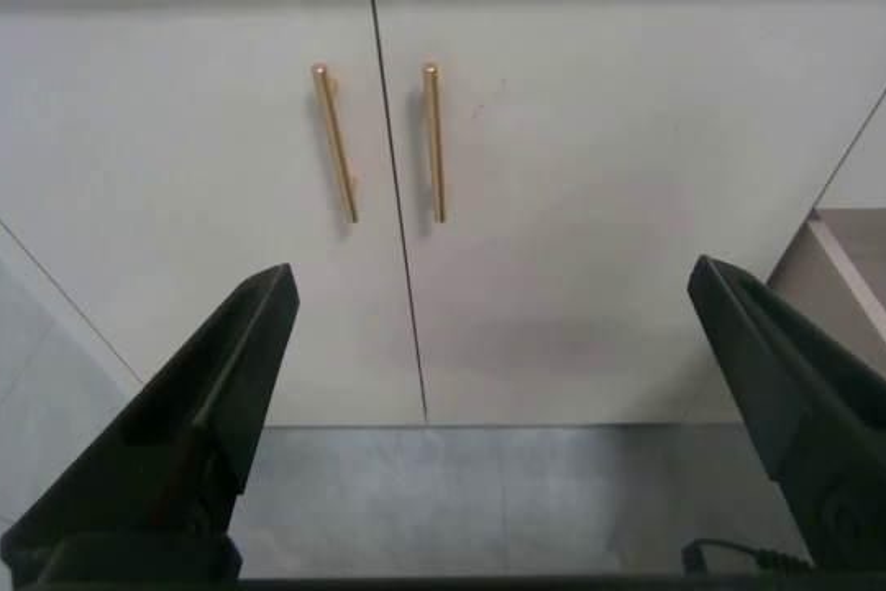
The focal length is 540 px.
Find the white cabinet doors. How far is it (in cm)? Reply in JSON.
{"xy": [376, 140], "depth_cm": 44.3}
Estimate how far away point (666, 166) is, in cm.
46.7
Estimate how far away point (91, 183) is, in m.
0.478
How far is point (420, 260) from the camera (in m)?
0.554
